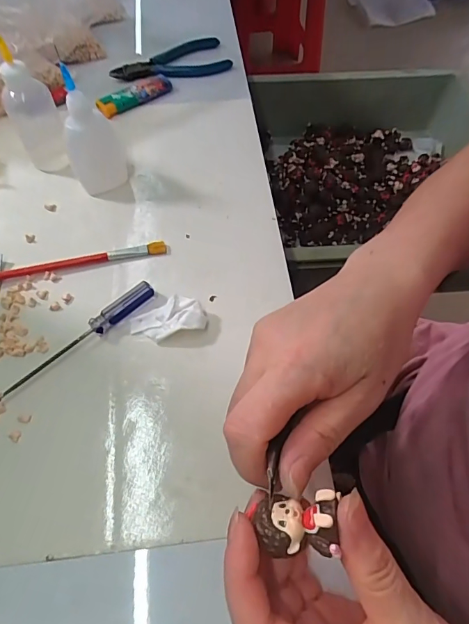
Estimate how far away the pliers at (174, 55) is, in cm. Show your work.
Opposite edges: (123, 80), (229, 59)
Real size across the view: about 11.8 cm
Size in pixels = sqrt((229 - 123)^2 + (80 - 59)^2) = 108 px
Focal length: about 420 px
Depth = focal length * real size / size in pixels = 420 * 11.8 / 108 = 45.9 cm
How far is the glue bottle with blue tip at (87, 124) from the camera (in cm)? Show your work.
Opposite edges: (61, 61), (115, 188)
Real size across the view: about 11.0 cm
Size in pixels = sqrt((115 - 61)^2 + (188 - 61)^2) = 138 px
Depth = focal length * real size / size in pixels = 420 * 11.0 / 138 = 33.5 cm
